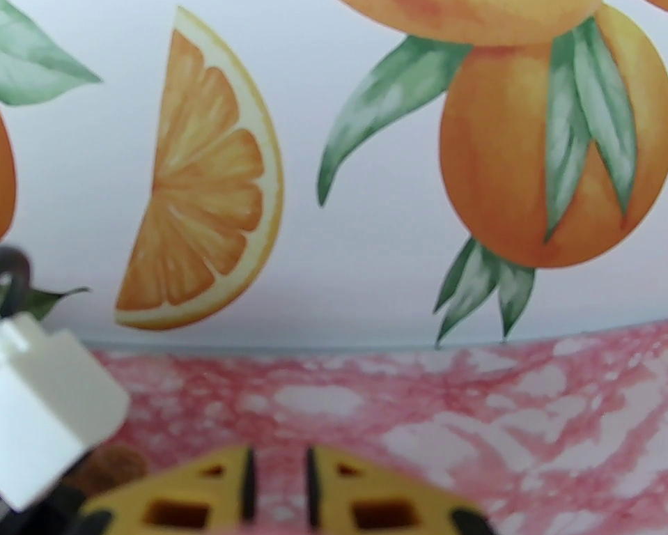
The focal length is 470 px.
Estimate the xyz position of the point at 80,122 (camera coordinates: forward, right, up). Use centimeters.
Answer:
(38.4, -24.3, 14.0)

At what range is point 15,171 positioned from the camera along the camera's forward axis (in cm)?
41.4

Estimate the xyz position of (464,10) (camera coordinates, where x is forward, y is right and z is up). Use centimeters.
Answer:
(31.9, 11.1, 20.3)

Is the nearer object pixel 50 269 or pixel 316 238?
pixel 316 238

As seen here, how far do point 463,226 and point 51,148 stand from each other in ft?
1.38

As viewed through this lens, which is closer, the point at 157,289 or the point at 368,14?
the point at 368,14

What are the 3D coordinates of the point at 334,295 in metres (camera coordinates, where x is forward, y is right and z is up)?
(0.482, 0.000, -0.029)

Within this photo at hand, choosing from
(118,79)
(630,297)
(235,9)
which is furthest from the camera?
(630,297)

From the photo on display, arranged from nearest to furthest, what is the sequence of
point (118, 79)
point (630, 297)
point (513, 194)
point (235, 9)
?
1. point (235, 9)
2. point (118, 79)
3. point (513, 194)
4. point (630, 297)

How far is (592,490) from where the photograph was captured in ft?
1.02

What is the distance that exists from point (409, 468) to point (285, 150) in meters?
0.30

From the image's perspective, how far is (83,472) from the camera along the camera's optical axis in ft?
0.95

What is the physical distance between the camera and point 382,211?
0.43m

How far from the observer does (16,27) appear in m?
0.32

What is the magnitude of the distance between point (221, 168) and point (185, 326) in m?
0.20

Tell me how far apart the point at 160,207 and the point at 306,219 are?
145 mm

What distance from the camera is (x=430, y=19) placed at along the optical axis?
12.85 inches

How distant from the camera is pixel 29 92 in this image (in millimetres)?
363

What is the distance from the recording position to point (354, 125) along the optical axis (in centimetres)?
38.1

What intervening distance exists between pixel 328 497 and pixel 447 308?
1.419 ft

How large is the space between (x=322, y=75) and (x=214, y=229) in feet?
0.60

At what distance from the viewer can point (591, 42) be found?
32.1cm

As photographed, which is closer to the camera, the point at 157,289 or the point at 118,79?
the point at 118,79
